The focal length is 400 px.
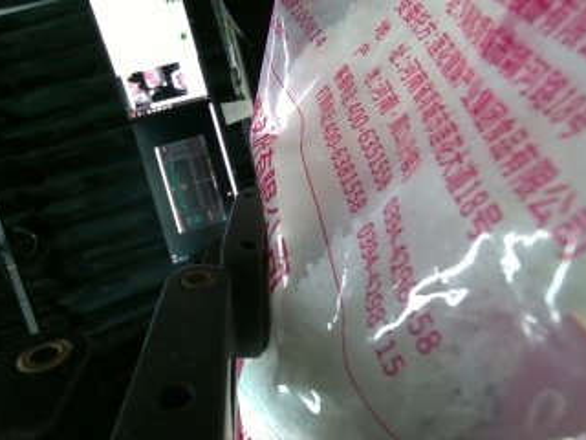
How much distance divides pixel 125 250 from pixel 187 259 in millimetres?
581

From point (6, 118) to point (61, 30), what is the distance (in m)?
0.526

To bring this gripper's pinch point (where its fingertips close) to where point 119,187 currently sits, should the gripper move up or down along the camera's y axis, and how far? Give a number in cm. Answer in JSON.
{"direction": "up", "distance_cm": 16.9}

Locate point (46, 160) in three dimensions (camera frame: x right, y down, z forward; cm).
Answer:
(-127.0, -30.7, 203.0)

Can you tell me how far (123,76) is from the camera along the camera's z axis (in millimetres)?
1574

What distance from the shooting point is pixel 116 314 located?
215.5 cm

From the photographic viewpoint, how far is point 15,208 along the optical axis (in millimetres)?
2049

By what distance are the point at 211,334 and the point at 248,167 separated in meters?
1.594

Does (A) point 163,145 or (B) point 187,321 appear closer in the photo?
(B) point 187,321

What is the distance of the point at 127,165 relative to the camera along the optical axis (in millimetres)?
2049

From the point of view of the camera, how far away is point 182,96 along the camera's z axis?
1594 millimetres

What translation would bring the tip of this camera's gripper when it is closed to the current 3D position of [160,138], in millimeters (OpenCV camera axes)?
(-555, -336, 1515)

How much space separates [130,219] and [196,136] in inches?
28.95

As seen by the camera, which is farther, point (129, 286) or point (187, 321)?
point (129, 286)

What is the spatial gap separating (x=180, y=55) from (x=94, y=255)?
1.170 meters

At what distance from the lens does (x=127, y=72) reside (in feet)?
5.155

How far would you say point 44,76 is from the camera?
1.974 m

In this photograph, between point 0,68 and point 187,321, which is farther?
point 0,68

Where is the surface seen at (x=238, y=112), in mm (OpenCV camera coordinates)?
(-179, -353, 1311)

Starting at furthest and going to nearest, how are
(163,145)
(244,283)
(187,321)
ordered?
(163,145)
(244,283)
(187,321)

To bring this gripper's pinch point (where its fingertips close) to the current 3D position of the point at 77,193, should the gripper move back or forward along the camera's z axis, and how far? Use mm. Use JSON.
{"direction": "forward", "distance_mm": 1947}

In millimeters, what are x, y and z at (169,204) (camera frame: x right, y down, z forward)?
(-522, -66, 1676)

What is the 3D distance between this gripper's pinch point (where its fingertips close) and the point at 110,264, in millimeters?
2246

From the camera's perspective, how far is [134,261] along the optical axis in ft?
6.952

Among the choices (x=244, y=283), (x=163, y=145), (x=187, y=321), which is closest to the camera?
(x=187, y=321)

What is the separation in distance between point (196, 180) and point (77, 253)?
3.059 ft

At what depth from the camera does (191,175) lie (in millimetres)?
1650
